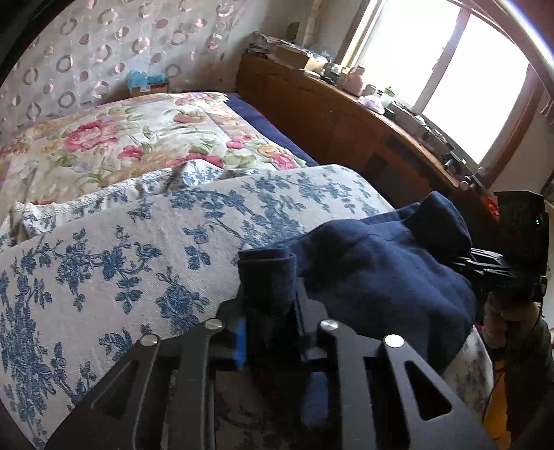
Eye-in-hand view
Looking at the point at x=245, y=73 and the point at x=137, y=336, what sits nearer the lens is the point at x=137, y=336.
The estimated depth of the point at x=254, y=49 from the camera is 135 centimeters.
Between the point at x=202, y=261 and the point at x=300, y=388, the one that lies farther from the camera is the point at x=202, y=261.
